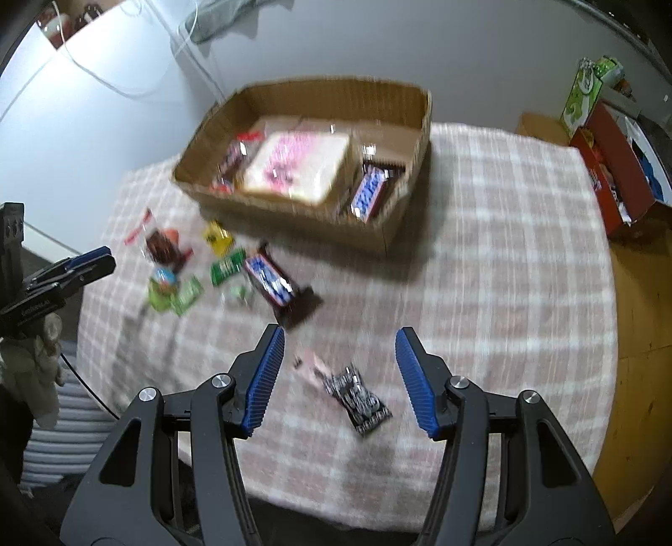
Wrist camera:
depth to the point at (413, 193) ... 23.1cm.
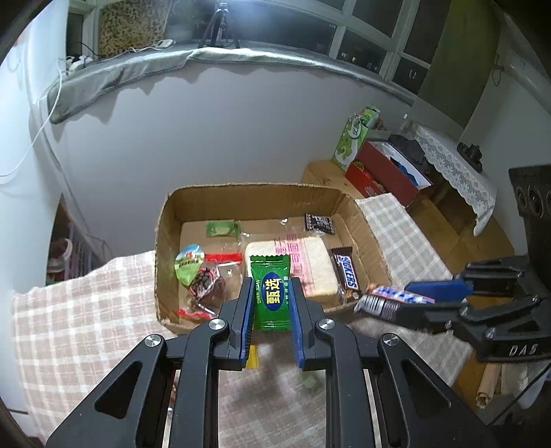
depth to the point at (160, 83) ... 38.8cm.
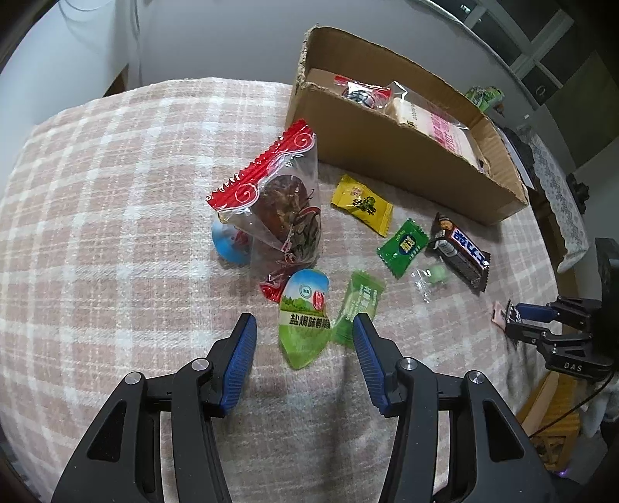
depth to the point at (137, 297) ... 10.9cm.
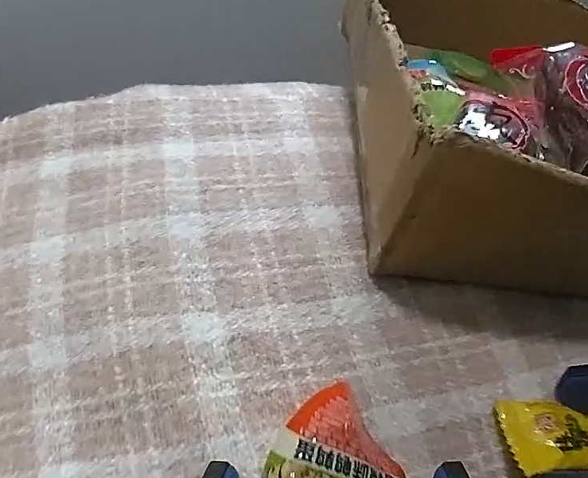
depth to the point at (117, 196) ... 16.7cm.
